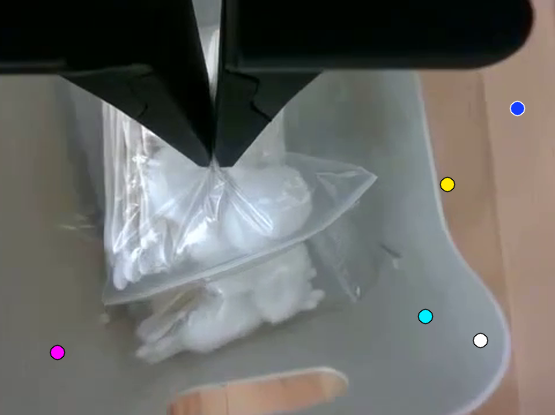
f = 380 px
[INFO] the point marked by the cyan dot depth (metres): 0.127
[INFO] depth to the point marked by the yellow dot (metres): 0.174
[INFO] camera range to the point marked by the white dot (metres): 0.102
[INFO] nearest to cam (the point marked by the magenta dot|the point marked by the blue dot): point marked by the magenta dot
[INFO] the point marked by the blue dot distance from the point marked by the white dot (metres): 0.115
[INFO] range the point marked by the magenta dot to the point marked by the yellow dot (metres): 0.168
